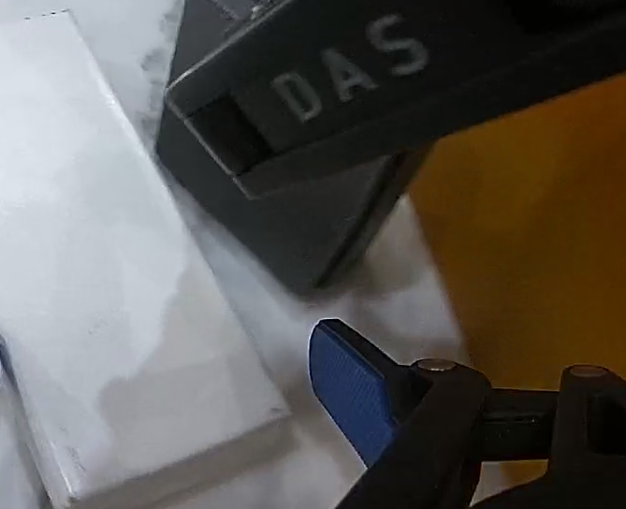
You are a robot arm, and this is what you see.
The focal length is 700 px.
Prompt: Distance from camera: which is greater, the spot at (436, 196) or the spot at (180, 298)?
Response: The spot at (436, 196)

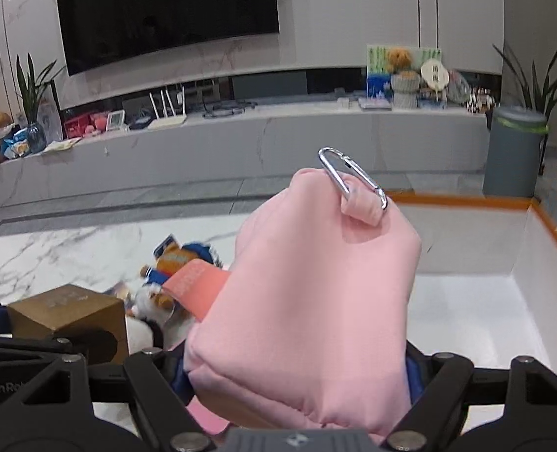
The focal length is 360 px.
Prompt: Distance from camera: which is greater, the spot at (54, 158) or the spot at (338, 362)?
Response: The spot at (54, 158)

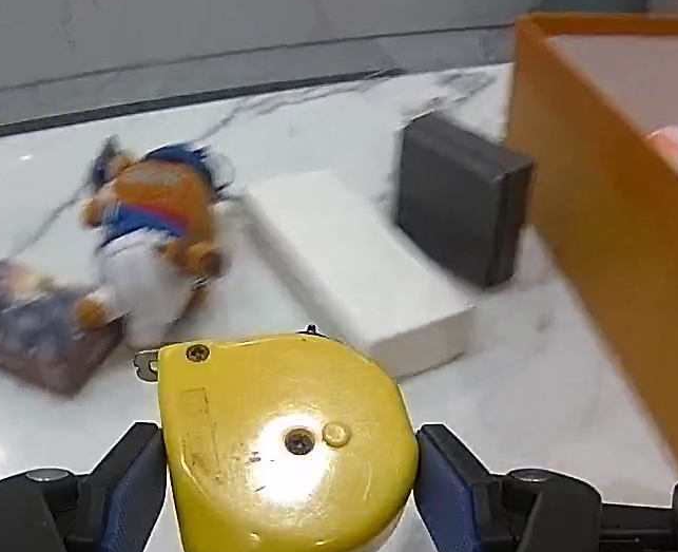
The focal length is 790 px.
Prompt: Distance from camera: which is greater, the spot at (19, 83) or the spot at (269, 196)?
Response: The spot at (19, 83)

